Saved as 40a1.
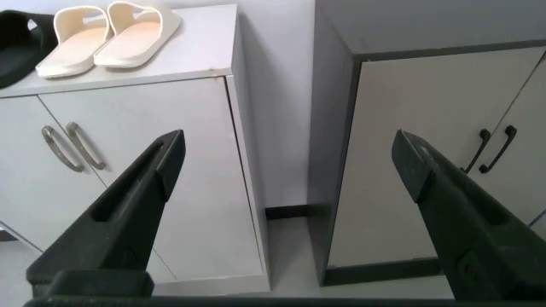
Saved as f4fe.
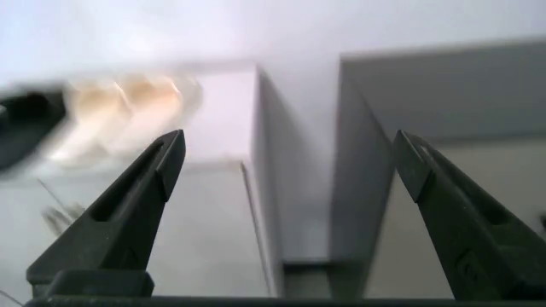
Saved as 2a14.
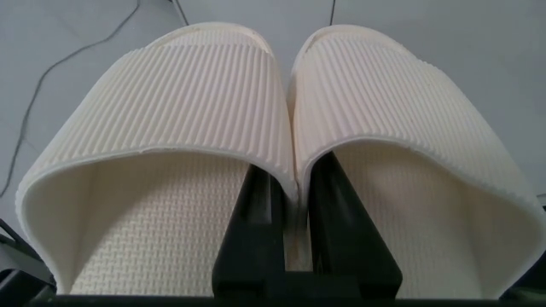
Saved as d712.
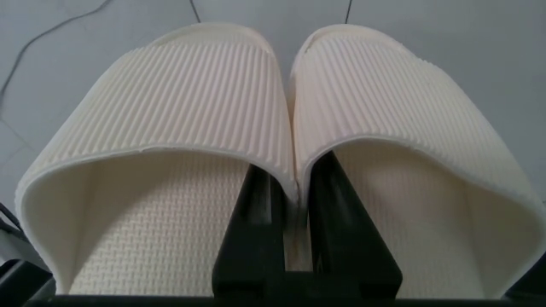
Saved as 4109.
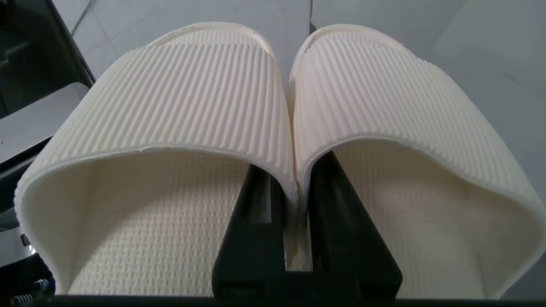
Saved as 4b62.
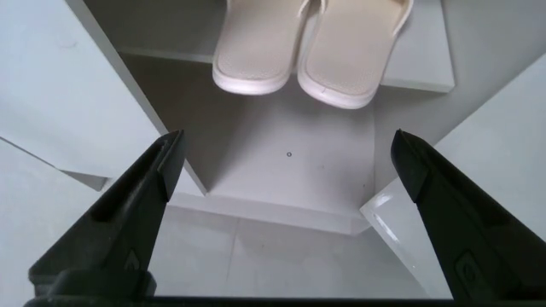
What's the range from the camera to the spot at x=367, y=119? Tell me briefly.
43.3 centimeters from the camera.
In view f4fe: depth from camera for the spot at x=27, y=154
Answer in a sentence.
That's 36.7 centimeters.
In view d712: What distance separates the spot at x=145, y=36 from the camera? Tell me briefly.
About 79.9 centimeters.
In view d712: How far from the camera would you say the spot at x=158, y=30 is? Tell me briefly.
81.1 centimeters, roughly.
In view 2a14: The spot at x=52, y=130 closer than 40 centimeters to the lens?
no
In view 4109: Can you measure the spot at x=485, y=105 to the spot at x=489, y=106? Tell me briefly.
~0.5 centimeters
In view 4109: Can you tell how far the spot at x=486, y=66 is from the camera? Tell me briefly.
Approximately 41.2 centimeters.
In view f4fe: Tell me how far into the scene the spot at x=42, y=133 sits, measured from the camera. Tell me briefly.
Around 40.1 centimeters.
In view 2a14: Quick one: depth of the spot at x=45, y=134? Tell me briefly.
Somewhere near 83.9 centimeters.
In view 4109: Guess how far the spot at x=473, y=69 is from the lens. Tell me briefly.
Maybe 41.6 centimeters.
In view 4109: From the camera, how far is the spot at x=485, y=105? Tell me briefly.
About 40.1 centimeters.
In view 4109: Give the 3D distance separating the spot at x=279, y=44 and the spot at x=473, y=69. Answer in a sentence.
I get 39.3 centimeters.
